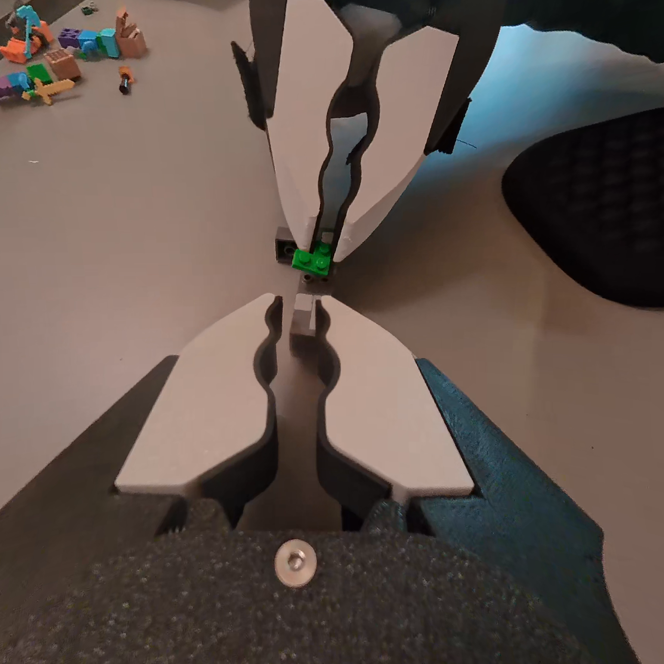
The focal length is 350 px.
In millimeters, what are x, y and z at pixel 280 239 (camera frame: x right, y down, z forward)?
(-28, -49, 180)

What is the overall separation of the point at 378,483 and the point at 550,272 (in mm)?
192

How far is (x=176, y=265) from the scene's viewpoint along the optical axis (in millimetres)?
186

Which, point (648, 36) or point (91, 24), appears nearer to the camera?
point (648, 36)

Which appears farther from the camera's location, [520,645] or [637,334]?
[637,334]

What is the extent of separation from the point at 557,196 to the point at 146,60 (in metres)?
0.325

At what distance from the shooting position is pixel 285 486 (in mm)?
144

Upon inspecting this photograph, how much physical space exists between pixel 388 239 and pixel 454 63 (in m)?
0.090

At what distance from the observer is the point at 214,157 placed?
22.7 centimetres

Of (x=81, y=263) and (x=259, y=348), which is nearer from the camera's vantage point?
(x=259, y=348)

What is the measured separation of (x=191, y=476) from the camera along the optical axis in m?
0.062

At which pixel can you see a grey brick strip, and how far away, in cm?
(302, 313), 14.9 cm

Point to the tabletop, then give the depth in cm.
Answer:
(76,233), 18.9 cm

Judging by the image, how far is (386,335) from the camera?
10.6 cm

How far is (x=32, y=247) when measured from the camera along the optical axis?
182 mm

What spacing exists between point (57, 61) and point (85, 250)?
17.4 cm

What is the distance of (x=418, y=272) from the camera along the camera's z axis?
0.200 meters

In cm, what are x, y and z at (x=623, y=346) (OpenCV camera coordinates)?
(14.5, 0.7, 19.0)

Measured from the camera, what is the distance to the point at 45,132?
0.223 meters
